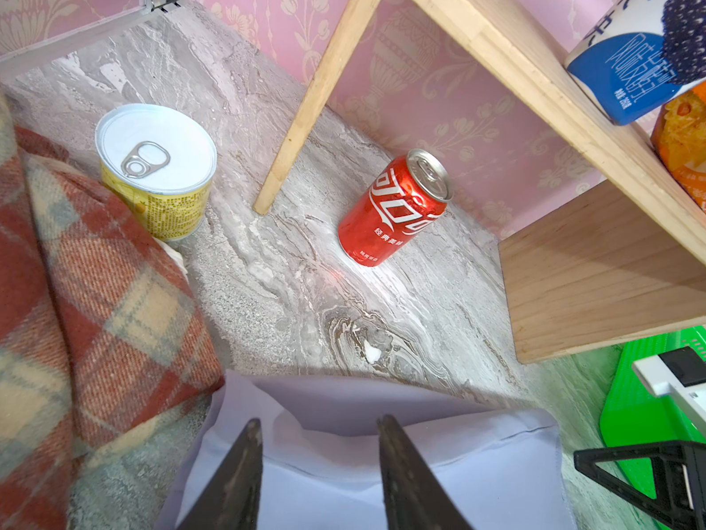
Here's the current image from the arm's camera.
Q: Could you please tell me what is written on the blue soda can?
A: The soda can is actually red rather than blue, and it has white Chinese lettering on it.
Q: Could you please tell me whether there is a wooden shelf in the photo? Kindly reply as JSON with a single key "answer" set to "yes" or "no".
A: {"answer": "yes"}
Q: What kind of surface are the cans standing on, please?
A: A grey, marble-patterned surface
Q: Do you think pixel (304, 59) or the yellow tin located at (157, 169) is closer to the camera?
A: The yellow tin located at (157, 169)
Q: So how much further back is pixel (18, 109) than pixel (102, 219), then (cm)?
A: 5.9 cm
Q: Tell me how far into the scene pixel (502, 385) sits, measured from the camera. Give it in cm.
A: 38.4 cm
